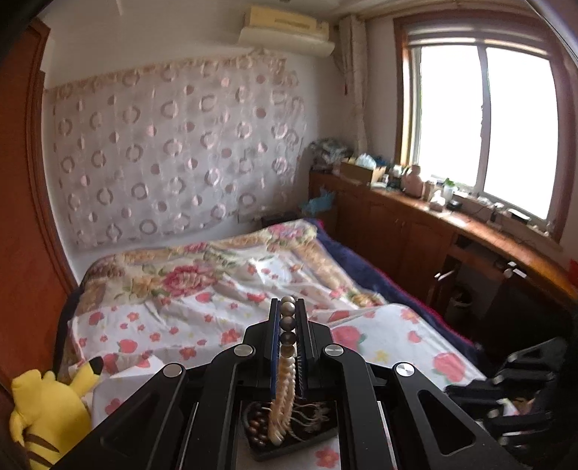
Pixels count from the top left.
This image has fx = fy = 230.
When the wooden cabinet @ (419, 226) and the flowered quilt @ (214, 278) are compared by camera distance, the farther is the wooden cabinet.
From the camera's viewpoint, the farther of pixel (338, 264) and pixel (238, 71) is pixel (238, 71).
In camera coordinates, pixel (419, 202) has a depth of 139.2 centimetres.
The direct distance between the wooden cabinet @ (419, 226) and the flowered quilt @ (214, 278) works out to 124.4 centimetres.
Of pixel (220, 367) and pixel (315, 185), the camera is farther from pixel (315, 185).
